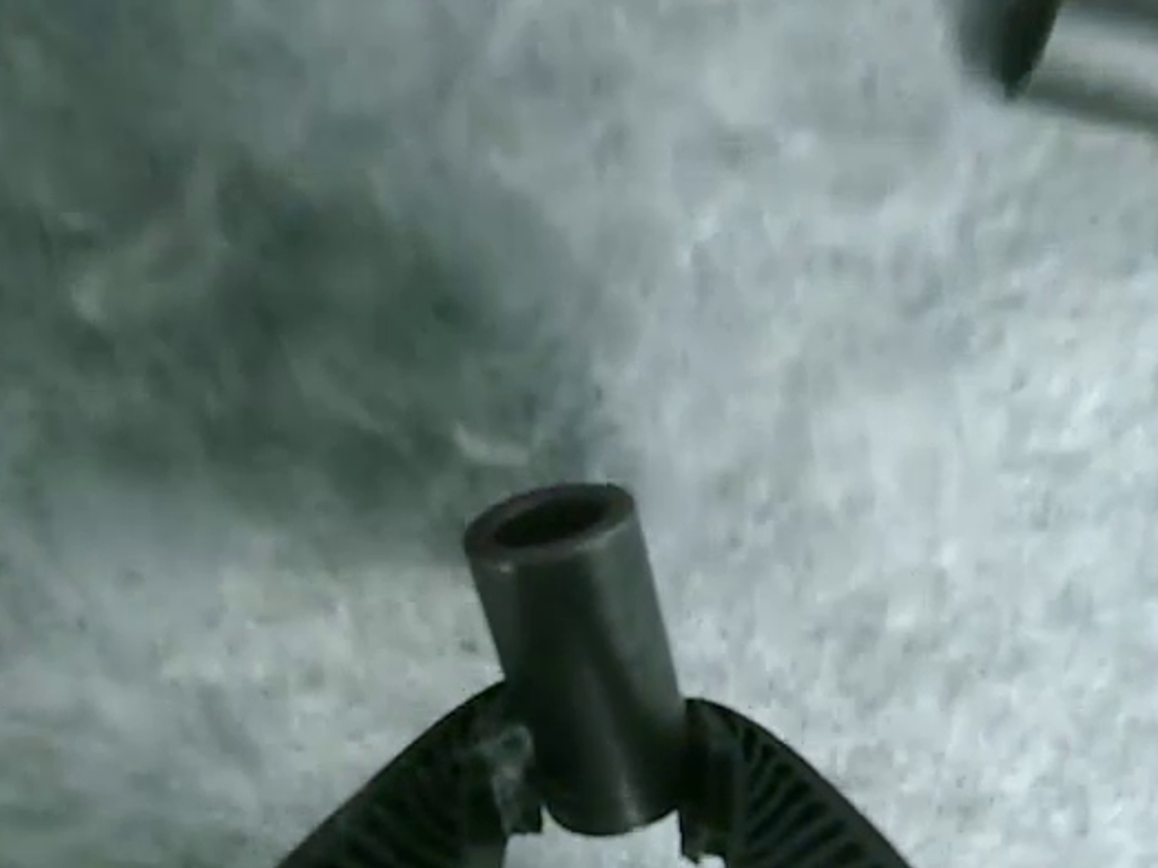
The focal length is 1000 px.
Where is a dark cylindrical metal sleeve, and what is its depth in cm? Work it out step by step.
Pixel: (574, 634)
Edges: (540, 488), (627, 831)
Apparent span = √((627 − 540)² + (831 − 488)²) = 354 px
Real span ≈ 4.1 cm
Distance = focal length × real span ÷ apparent span = 1000 × 4.1 ÷ 354 = 11.6 cm
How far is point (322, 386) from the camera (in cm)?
14.2
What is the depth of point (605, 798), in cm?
11.3
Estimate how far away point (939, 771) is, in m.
0.158
